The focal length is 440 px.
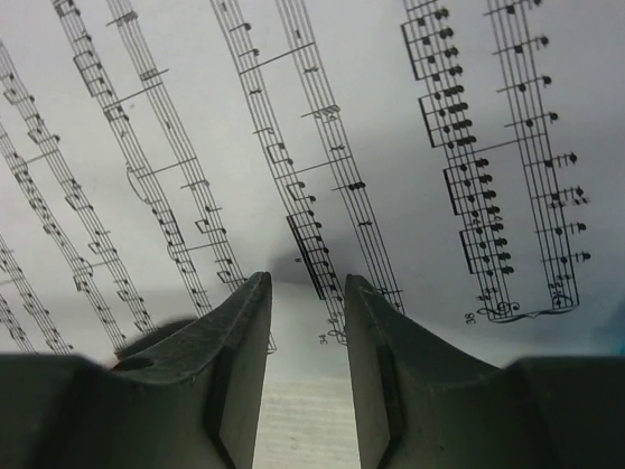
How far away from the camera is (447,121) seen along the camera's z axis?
120 millimetres

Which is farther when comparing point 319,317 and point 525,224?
point 319,317

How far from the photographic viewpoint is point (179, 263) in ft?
0.551

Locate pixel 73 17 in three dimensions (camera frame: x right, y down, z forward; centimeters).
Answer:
(-7.5, -6.9, 13.7)

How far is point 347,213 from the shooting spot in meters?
0.139

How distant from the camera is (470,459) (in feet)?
0.148

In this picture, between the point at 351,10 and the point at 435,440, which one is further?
the point at 351,10

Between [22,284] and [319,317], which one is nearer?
[319,317]

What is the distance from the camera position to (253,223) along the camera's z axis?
0.154 metres

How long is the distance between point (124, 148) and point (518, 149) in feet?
0.410

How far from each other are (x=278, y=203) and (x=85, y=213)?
0.078 metres

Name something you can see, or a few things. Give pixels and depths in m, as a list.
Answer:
- page (297, 95): 0.131 m

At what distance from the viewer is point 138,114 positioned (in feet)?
0.477

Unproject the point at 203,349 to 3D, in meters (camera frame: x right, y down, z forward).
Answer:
(-0.020, 0.022, 0.083)

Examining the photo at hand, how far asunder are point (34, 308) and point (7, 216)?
4.5 centimetres

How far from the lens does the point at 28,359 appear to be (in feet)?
0.111

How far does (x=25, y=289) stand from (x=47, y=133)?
0.078 m

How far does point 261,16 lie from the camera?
0.404ft
